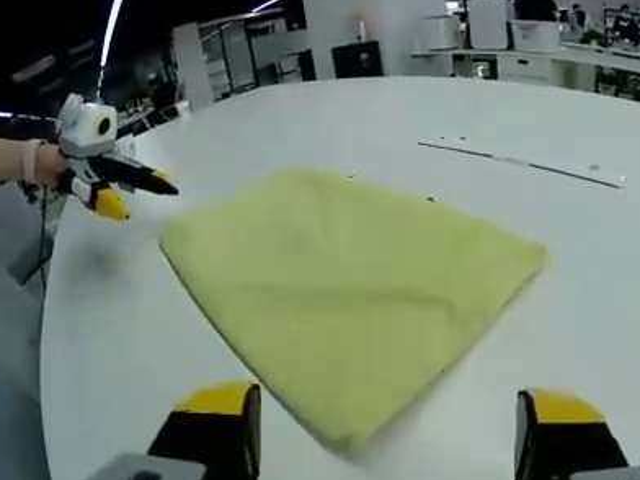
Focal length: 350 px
The distance from the camera to pixel [348, 74] is 259.0 cm.
As the crow flies, pixel [293, 185] to pixel [471, 333] is 30.0 cm.
The estimated depth of pixel [471, 333] from the camera is 18.1 cm.
Out of pixel [488, 146] and pixel [245, 129], the one further from the camera is pixel [245, 129].
